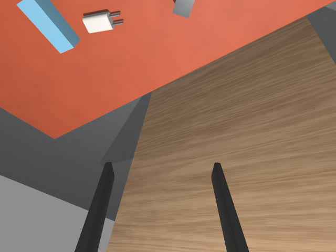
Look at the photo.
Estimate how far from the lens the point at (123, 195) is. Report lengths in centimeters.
Approximately 84.7 cm.
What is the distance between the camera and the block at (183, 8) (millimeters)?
Approximately 277 mm.
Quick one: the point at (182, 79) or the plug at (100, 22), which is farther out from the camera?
The point at (182, 79).
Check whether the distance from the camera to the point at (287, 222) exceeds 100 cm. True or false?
False.
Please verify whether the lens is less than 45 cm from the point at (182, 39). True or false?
True.
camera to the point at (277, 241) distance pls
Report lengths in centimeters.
Approximately 44.7 cm.
